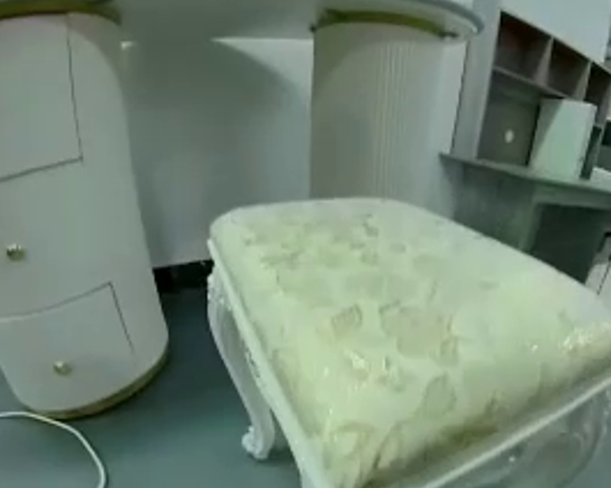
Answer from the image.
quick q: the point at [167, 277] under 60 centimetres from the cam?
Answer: no
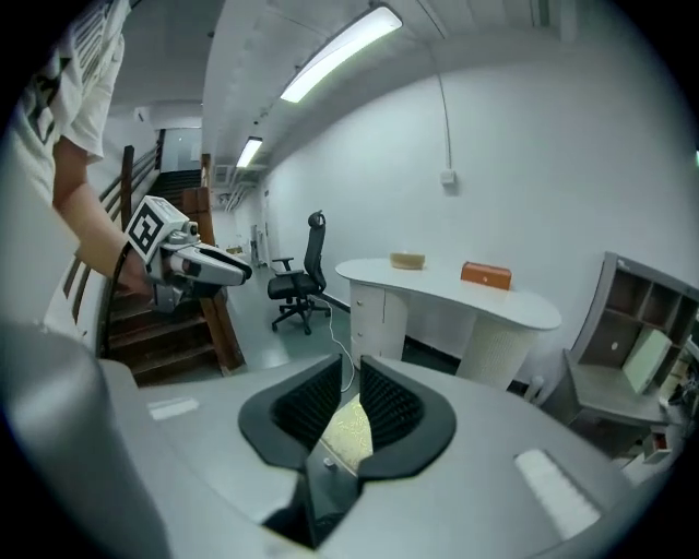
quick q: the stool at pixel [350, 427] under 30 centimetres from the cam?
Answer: no
